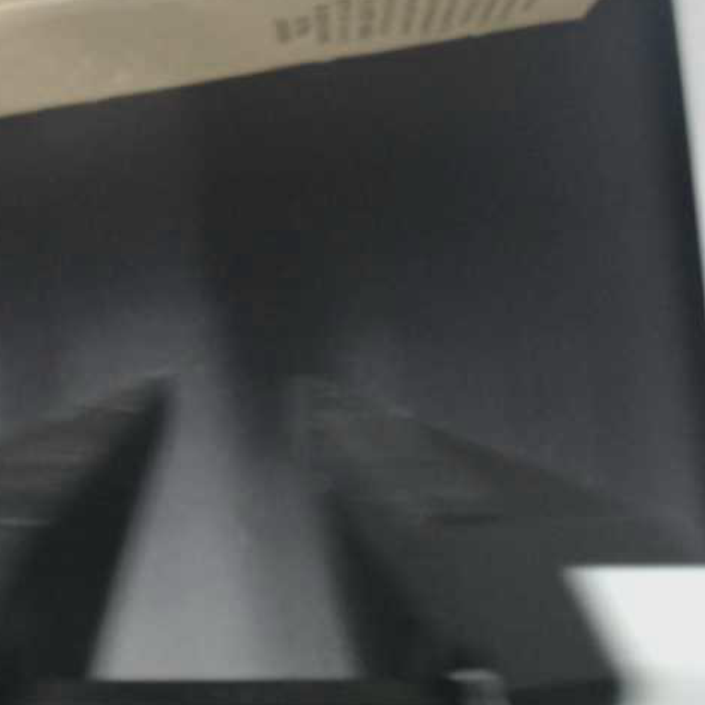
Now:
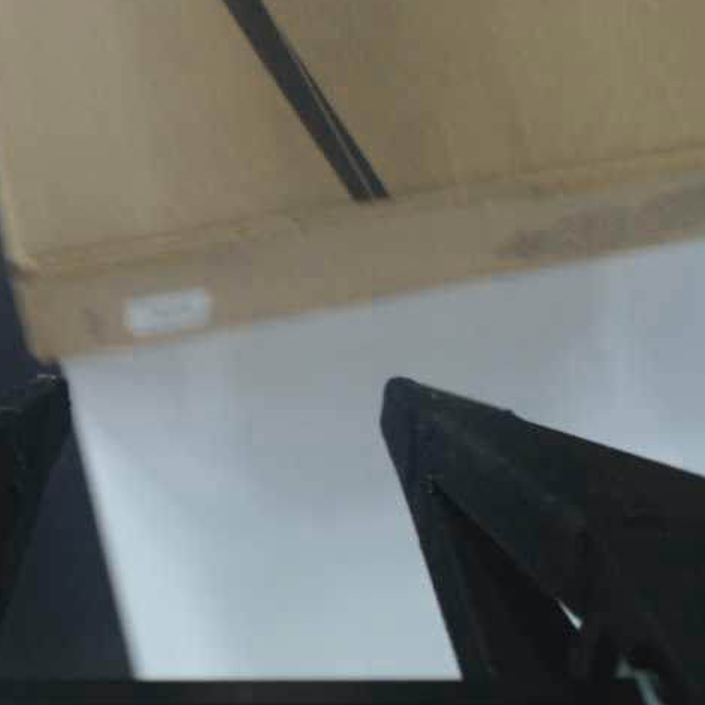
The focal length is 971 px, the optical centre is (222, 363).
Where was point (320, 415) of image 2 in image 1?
out of view
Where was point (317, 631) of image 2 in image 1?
out of view
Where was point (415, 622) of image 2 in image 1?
out of view
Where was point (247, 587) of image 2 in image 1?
out of view
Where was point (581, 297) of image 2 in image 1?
out of view
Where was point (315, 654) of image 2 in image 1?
out of view
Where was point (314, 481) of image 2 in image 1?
out of view
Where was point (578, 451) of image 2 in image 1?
on the gripper
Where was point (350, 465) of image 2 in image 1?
out of view
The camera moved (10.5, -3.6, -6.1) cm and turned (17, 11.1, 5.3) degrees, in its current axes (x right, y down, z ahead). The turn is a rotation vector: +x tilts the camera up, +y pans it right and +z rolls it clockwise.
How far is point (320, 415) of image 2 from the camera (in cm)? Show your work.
In image 1: out of view, so can't triangulate
Depth: about 34.8 cm
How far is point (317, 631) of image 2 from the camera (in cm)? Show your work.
In image 1: out of view, so can't triangulate
Depth: about 33.3 cm
